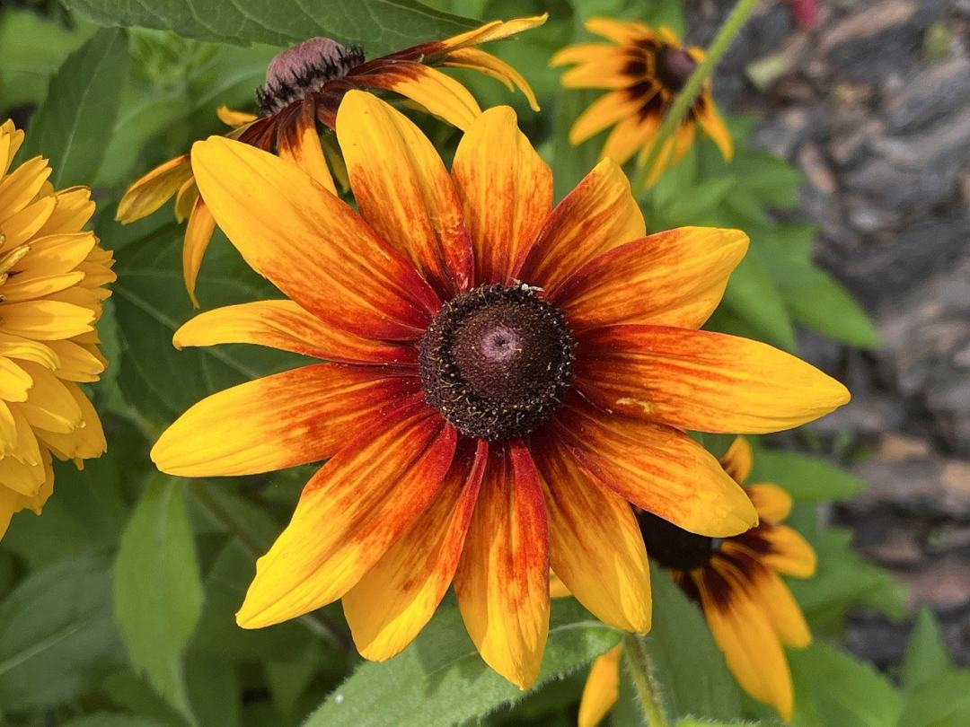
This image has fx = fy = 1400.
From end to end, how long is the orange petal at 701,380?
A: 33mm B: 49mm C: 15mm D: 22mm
A
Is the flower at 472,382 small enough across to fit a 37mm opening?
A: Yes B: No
B
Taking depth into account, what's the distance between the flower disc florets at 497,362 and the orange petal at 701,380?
25mm
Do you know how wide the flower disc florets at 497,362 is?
19mm
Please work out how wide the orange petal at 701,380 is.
12mm
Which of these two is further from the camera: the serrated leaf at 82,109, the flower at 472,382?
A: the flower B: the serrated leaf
B
